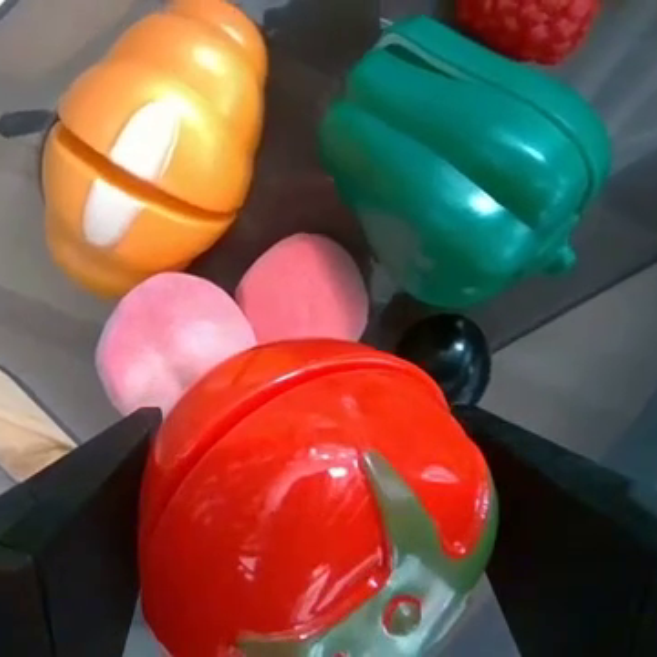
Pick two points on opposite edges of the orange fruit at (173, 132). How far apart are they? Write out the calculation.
Real size: about 6.5 cm
Opposite edges: (51, 255), (264, 42)
Size in the image = sqrt((264 - 51)^2 + (255 - 42)^2) = 301 px
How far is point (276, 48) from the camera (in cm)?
13.8
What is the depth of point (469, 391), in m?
0.148
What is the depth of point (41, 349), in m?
0.171
